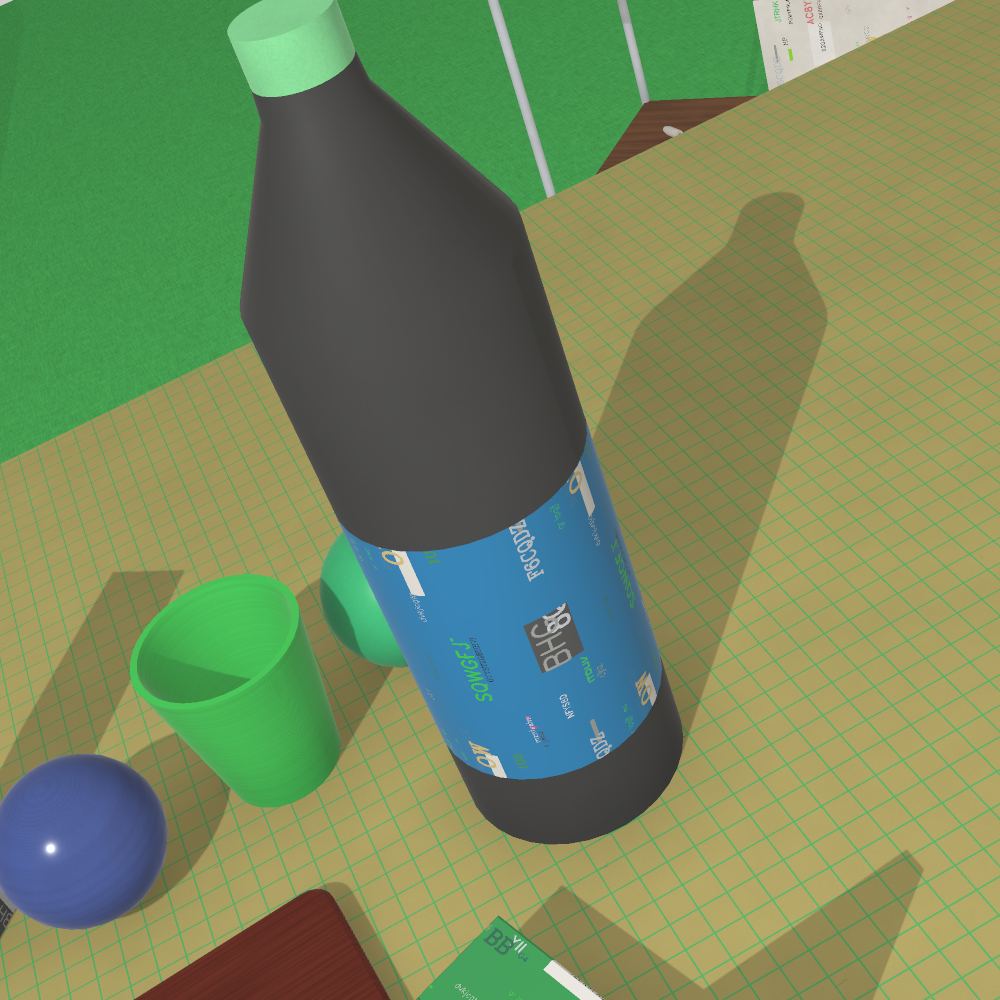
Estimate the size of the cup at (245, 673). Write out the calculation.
Actual span ≈ 9.4 cm
Edge pixels: (174, 600), (334, 765)
Apparent span = √((334 − 174)² + (765 − 600)²) = 230 px
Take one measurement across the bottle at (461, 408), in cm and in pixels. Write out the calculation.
Actual span ≈ 8.4 cm
Edge pixels: (308, 457), (570, 374)
Apparent span = √((570 − 308)² + (457 − 374)²) = 275 px
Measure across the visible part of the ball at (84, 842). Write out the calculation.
Actual span ≈ 6.5 cm
Edge pixels: (84, 754), (84, 928)
Apparent span = 928 − 754 = 174 px
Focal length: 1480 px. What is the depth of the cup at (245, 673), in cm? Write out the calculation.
Distance = focal length × actual span / apparent span = 1480 × 9.4 / 230 = 60.5 cm
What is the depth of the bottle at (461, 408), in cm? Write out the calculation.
Distance = focal length × actual span / apparent span = 1480 × 8.4 / 275 = 45.2 cm
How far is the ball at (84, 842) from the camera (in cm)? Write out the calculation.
Distance = focal length × actual span / apparent span = 1480 × 6.5 / 174 = 55.3 cm
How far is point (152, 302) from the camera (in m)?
2.807
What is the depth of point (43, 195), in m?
3.331
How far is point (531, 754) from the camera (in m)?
0.517
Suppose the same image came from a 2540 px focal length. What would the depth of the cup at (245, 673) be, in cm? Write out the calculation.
Distance = focal length × actual span / apparent span = 2540 × 9.4 / 230 = 103.8 cm
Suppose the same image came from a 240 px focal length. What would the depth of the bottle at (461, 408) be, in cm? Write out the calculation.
Distance = focal length × actual span / apparent span = 240 × 8.4 / 275 = 7.3 cm
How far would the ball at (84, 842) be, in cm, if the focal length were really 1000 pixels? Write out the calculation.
Distance = focal length × actual span / apparent span = 1000 × 6.5 / 174 = 37.4 cm
